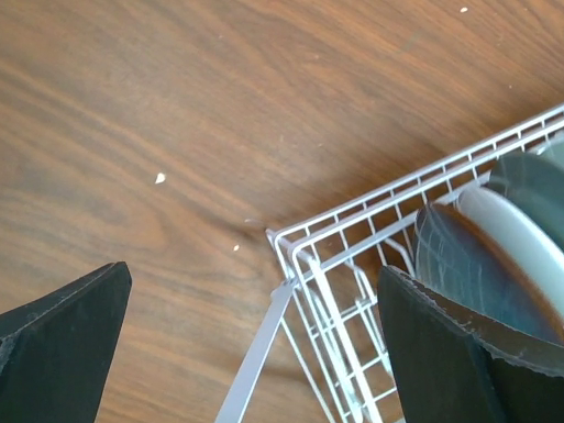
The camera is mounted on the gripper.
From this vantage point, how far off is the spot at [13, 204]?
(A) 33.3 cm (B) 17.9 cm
(A) 33.3 cm

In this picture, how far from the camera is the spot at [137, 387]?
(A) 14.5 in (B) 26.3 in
(A) 14.5 in

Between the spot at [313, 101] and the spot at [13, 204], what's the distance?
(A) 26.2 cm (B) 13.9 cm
(A) 26.2 cm

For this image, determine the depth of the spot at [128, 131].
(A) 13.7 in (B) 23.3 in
(A) 13.7 in

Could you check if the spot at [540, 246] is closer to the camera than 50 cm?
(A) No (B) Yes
(B) Yes

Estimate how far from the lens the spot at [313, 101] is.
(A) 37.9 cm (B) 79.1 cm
(A) 37.9 cm

